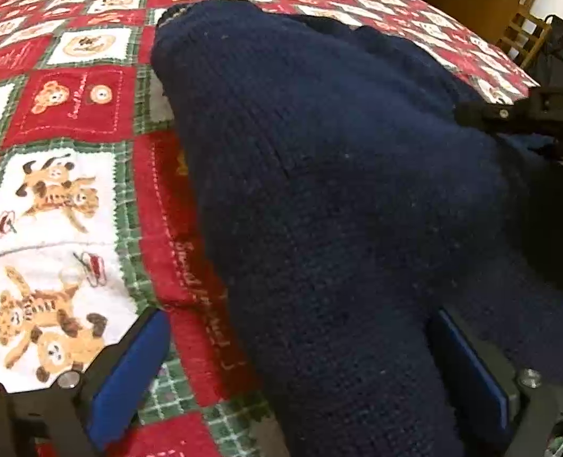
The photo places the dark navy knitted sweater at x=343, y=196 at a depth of 0.094m.
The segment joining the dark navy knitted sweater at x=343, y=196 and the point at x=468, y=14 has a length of 2.692m.
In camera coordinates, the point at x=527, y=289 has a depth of 0.118m.
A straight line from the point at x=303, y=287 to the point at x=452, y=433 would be 0.061m long.
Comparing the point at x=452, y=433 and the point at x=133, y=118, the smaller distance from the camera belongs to the point at x=452, y=433.
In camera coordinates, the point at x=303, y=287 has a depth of 0.085m.
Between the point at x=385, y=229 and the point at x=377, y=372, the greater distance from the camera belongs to the point at x=385, y=229.
